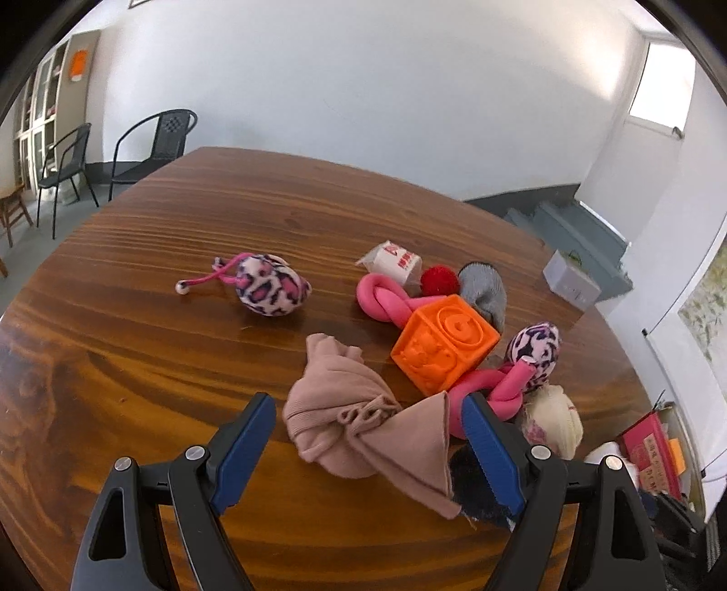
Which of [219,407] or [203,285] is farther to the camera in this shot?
[203,285]

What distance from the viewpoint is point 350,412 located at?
0.127 metres

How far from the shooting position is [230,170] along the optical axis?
405mm

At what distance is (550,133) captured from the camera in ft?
4.123

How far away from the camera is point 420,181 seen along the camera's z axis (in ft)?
5.444

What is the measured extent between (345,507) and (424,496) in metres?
0.047

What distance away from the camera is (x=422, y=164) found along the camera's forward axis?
1578mm

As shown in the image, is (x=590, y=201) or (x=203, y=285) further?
(x=590, y=201)

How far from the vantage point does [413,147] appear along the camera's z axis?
4.924ft

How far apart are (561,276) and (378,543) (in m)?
0.501

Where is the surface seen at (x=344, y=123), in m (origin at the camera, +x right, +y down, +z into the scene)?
(-0.141, -1.214, 1.412)

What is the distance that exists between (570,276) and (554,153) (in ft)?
5.586

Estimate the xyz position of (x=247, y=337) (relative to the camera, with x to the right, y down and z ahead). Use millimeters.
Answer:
(-87, 12, 191)

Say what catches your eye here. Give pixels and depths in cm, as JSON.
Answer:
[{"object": "red ball", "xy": [440, 279], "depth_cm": 26.2}, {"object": "wooden table", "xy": [181, 218], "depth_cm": 26.9}, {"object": "beige knotted sock", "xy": [336, 405], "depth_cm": 13.1}, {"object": "separate leopard plush", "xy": [273, 284], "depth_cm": 18.4}, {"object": "white packet", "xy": [393, 261], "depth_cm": 26.1}, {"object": "grey sock", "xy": [484, 291], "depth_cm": 23.2}]

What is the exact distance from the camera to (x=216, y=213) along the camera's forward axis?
294 millimetres

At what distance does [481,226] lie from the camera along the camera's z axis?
0.547m

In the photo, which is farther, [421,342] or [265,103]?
[265,103]

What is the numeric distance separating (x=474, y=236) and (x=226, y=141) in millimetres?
1856
